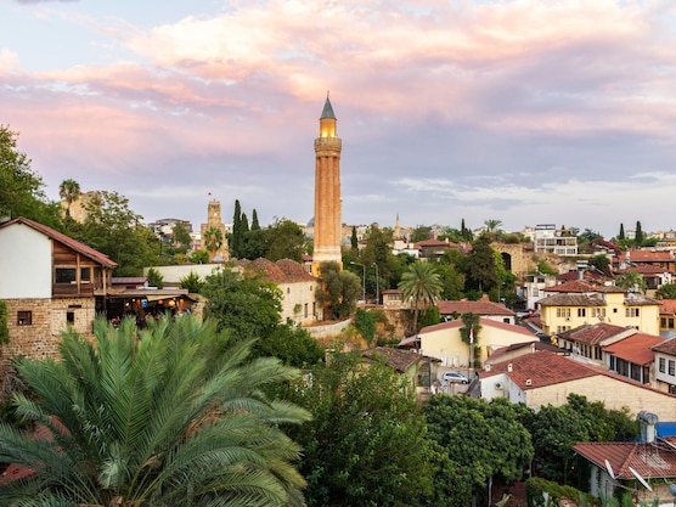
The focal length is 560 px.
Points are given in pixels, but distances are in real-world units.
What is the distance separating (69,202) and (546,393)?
4319cm

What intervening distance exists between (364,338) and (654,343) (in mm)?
25346

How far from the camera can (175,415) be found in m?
8.71

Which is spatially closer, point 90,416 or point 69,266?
point 90,416

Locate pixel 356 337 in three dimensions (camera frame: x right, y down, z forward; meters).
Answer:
(1.76, 7.82, 51.96)

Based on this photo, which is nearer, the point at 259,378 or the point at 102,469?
the point at 102,469

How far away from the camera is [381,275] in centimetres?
7071

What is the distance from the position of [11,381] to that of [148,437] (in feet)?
35.7

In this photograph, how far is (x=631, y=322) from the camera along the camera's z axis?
4864 centimetres

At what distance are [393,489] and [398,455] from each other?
0.87m

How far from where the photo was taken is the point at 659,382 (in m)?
31.2

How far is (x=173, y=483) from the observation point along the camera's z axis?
29.6ft

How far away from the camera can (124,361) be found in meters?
9.09

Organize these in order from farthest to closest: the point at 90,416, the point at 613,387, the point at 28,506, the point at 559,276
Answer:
the point at 559,276, the point at 613,387, the point at 90,416, the point at 28,506

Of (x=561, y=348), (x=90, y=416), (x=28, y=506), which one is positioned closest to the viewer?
(x=28, y=506)

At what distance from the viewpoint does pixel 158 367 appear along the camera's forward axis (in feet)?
30.1

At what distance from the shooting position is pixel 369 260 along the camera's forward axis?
70.7 m

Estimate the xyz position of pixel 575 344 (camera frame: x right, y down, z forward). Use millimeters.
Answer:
(17605, 6754, 41196)

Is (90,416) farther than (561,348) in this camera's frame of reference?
No

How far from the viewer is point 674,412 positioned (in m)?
24.9

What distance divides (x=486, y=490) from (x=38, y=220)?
81.5 feet

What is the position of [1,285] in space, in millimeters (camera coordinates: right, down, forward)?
(-11823, 1113, 19704)

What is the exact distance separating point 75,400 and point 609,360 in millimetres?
35153
